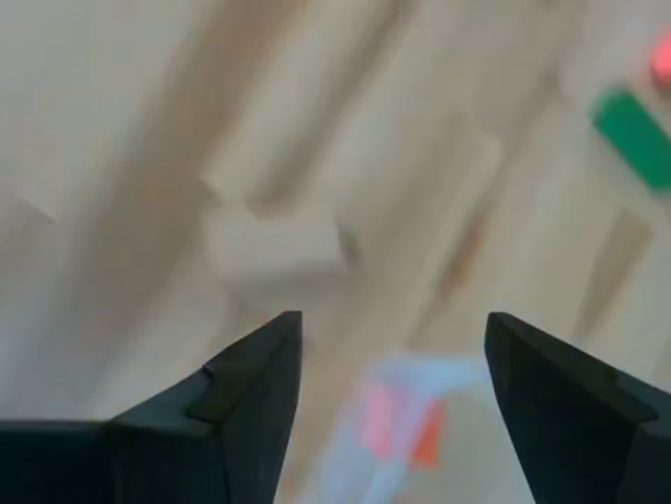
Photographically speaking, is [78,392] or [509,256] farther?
[509,256]

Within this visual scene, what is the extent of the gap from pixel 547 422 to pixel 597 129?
0.27 metres

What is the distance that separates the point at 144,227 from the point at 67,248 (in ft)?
0.11

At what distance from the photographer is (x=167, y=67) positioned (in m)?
0.22

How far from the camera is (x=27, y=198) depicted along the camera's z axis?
0.20 meters

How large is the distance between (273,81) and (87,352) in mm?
156

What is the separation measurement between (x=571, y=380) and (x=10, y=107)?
0.785 ft

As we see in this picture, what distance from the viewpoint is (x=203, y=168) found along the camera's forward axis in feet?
0.73

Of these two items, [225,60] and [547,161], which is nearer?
[225,60]

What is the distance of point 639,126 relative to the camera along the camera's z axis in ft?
0.92

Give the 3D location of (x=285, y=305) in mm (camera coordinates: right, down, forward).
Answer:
(-25, 27, 232)

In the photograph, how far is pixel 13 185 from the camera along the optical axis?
204 mm

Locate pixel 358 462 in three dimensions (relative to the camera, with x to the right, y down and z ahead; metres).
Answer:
(0.012, 0.112, 0.239)

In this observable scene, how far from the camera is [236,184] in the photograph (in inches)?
8.97

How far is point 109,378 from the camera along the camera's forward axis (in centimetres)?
21.1

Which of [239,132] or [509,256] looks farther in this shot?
[509,256]

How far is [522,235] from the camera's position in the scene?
26.9 centimetres

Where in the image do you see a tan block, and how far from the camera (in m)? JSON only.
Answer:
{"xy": [276, 252], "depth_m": 0.231}
